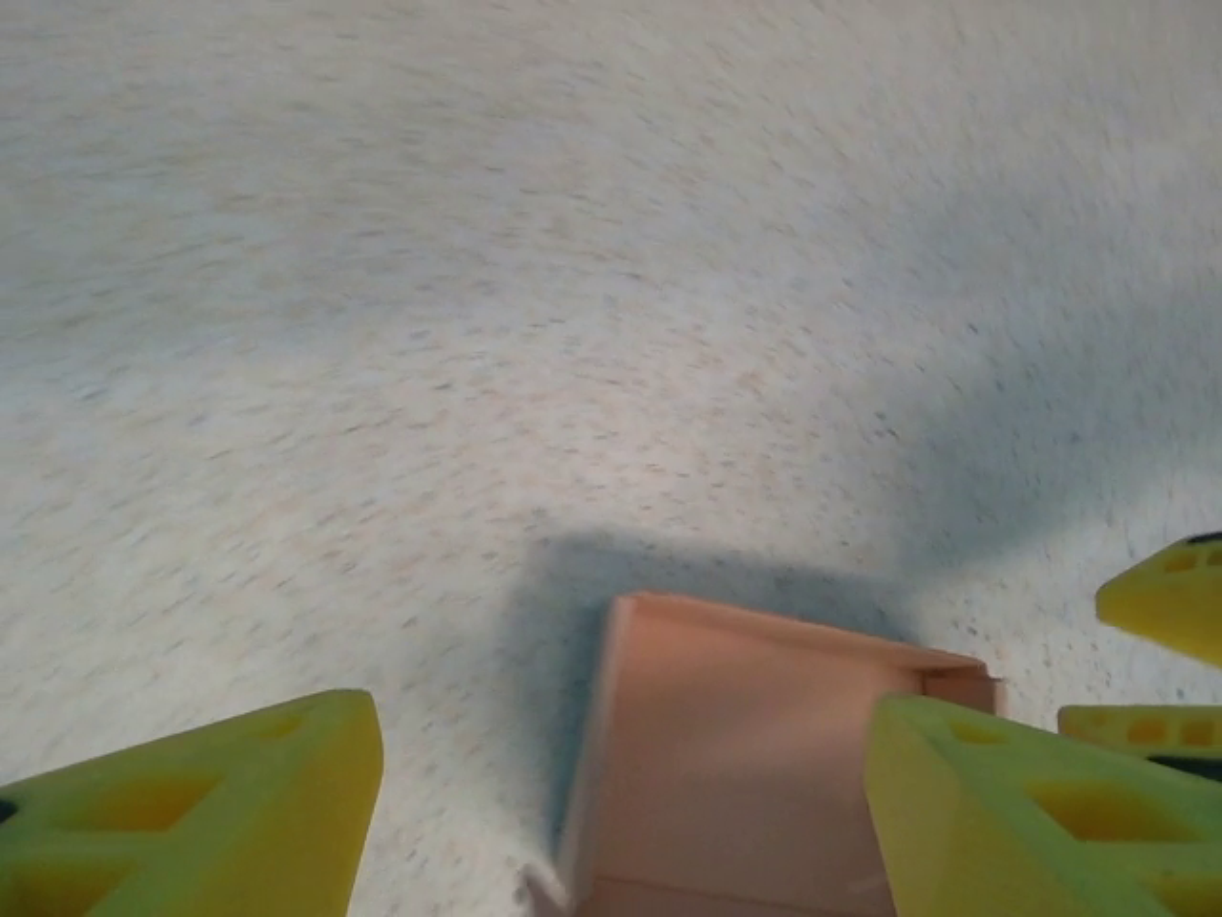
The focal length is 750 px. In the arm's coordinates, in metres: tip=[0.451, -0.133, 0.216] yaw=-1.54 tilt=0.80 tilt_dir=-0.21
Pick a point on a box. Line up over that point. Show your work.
Box: pixel (718, 797)
Spot straight below the gripper: (496, 700)
Gap right in the picture ≈ 0.089 m
Gap up in the picture ≈ -0.036 m
Picture right, in the arm's axes = (cos(yaw), sin(yaw)) = (cos(-1.54), sin(-1.54)) = (0.031, -1.000)
Picture up, in the arm's axes = (-sin(yaw), cos(yaw)) = (1.000, 0.031)
Move = gap right × picture right + gap up × picture up = 0.089 × (0.031, -1.000) + (-0.036) × (1.000, 0.031) = (-0.033, -0.090) m
Target = tip + move = (0.451, -0.133) + (-0.033, -0.090) = (0.418, -0.223) m
Length of the move = √((-0.033)² + (-0.090)²) = 0.096 m
Lined up to begin with (within 0.02 m)? 0.096 ≥ 0.02, so no
